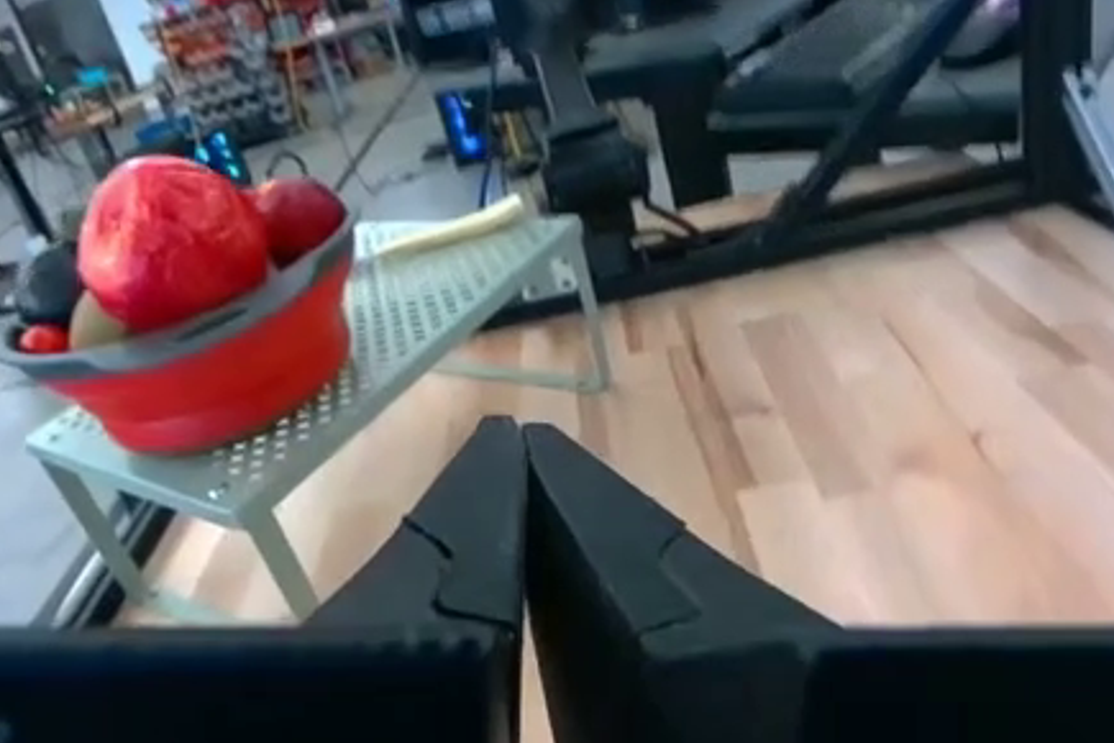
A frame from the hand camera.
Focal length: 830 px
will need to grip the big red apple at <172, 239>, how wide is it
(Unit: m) 0.083 metres
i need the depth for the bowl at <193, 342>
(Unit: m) 0.355 metres
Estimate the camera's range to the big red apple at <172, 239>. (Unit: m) 0.347 metres
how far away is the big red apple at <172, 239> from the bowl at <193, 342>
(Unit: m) 0.044 metres
